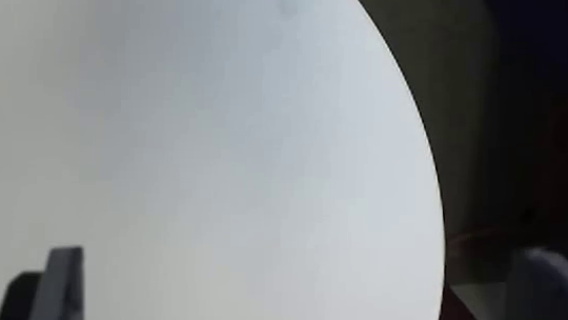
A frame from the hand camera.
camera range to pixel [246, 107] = 555 millimeters
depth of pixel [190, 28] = 520 millimeters
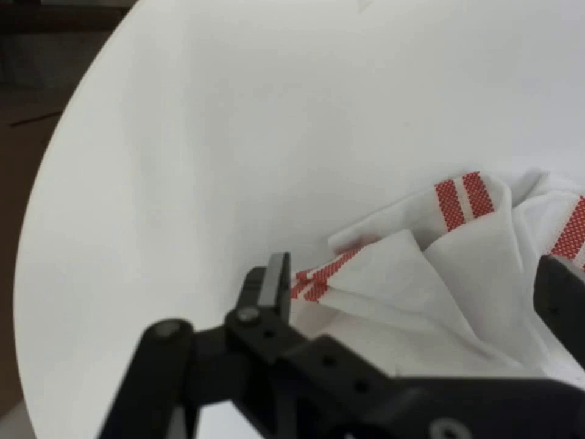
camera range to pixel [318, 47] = 209 millimeters
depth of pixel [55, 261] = 318 millimeters
